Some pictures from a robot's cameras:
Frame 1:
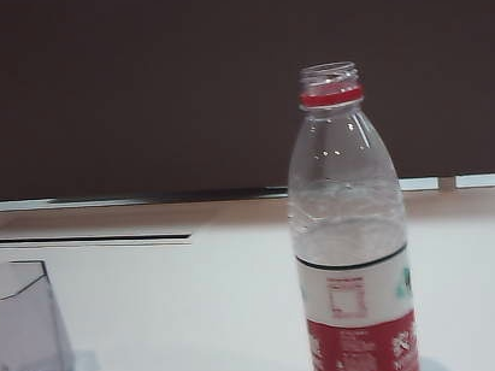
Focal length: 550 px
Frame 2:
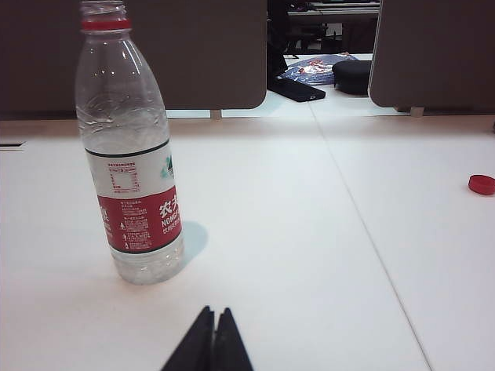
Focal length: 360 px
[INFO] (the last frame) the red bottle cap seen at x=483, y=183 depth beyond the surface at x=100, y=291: 13cm
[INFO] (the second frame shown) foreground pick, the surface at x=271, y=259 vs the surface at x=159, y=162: The surface at x=159, y=162
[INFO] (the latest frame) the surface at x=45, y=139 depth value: 64cm
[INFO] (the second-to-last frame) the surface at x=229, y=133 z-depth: 75cm
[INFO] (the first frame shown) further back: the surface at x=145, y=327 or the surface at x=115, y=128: The surface at x=115, y=128
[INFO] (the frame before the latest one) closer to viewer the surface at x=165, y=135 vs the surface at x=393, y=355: The surface at x=393, y=355
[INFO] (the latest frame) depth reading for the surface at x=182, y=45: 62cm
